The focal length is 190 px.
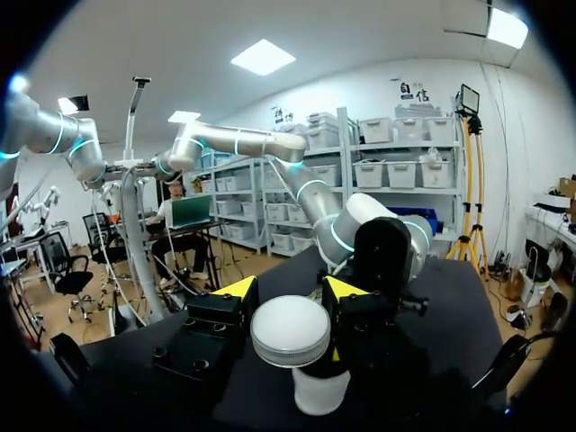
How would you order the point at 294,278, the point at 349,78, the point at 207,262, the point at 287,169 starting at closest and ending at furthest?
1. the point at 294,278
2. the point at 287,169
3. the point at 207,262
4. the point at 349,78

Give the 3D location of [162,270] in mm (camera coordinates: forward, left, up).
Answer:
(1670, 1436, -645)

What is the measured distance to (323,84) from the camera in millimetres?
2217

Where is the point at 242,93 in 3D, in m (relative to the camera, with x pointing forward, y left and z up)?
(2.666, 0.837, 2.002)

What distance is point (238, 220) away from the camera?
315.3cm

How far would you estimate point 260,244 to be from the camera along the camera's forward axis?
2.666 m

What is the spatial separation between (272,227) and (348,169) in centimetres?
130.7

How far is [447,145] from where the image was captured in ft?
3.759

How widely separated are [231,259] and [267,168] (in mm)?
1332

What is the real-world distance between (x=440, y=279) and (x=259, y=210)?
244.8 centimetres

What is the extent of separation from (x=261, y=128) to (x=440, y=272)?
128.50 inches

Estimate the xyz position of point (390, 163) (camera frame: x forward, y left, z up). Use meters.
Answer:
(1.447, -0.844, 0.421)

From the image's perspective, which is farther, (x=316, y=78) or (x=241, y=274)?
(x=316, y=78)

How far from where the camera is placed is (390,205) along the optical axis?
1970 mm

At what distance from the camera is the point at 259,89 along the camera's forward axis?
8.525 feet

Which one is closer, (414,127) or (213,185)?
(414,127)

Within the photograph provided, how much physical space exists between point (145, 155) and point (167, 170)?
4.612m

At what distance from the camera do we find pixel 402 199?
1.867 m

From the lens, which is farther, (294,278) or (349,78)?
(349,78)

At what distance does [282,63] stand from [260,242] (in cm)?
246.8

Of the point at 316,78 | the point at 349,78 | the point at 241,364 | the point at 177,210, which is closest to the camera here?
the point at 241,364

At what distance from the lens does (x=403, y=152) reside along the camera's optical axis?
5.672 feet

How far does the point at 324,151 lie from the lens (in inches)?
73.97
